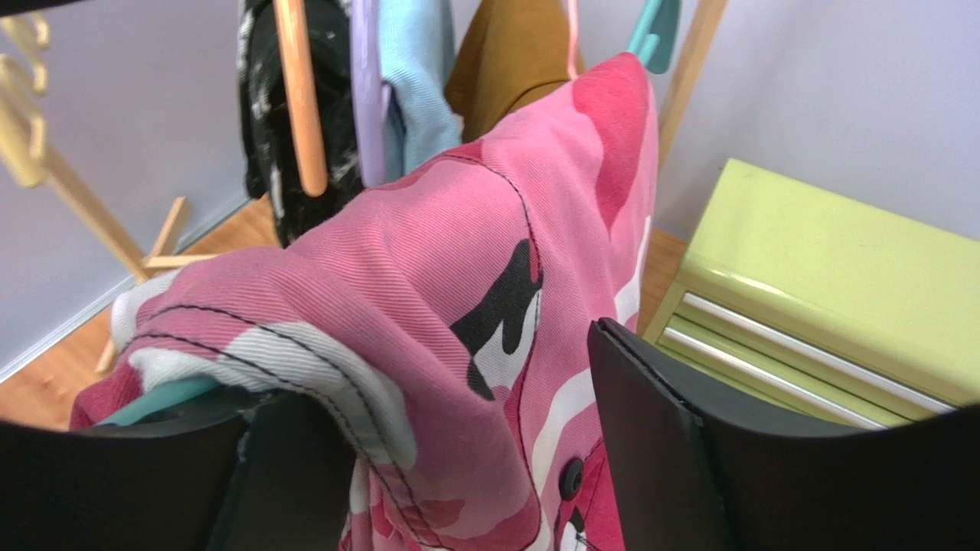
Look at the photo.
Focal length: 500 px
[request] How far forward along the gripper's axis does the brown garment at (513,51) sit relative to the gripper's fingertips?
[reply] 270 mm from the fingertips.
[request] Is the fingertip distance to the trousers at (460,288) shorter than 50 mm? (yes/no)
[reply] Yes.
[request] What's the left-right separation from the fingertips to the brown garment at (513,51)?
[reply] I'd say 21 mm to the right.
